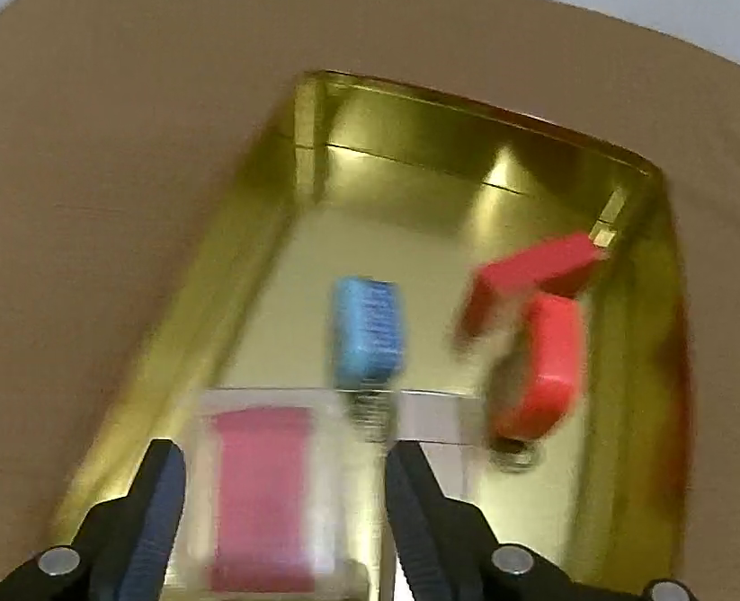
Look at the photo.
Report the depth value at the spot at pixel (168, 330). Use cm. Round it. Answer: 18 centimetres
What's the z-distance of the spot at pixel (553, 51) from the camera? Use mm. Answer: 385 millimetres
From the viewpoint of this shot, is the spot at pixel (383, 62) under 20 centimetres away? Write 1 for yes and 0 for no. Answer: 0
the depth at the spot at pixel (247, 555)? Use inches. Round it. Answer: 7 inches
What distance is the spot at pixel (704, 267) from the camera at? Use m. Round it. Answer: 0.27 metres
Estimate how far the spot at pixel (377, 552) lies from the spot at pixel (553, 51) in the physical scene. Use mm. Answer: 372 millimetres
